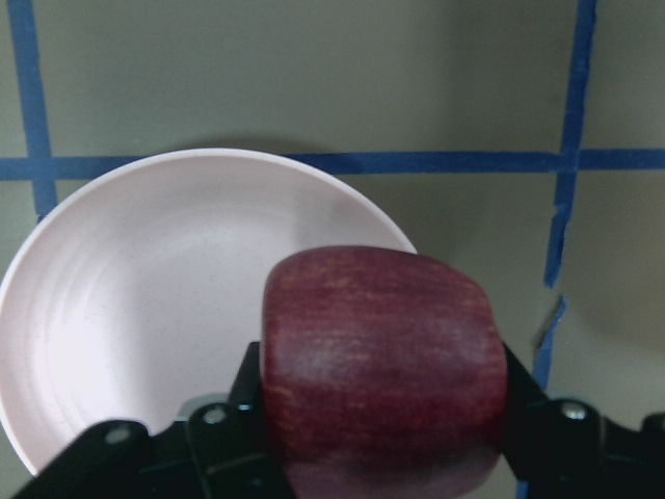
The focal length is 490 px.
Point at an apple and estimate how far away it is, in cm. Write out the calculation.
Location: (384, 374)
Opposite edges: (261, 372), (506, 372)
Apparent size = 506 - 261 = 245 px
Physical size: about 6.3 cm
Distance from the camera = focal length * physical size / apparent size = 490 * 6.3 / 245 = 12.6 cm
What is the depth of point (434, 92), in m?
0.22
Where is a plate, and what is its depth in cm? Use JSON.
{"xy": [132, 291], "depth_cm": 22.2}
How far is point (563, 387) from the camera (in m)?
0.26
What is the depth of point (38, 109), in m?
0.21
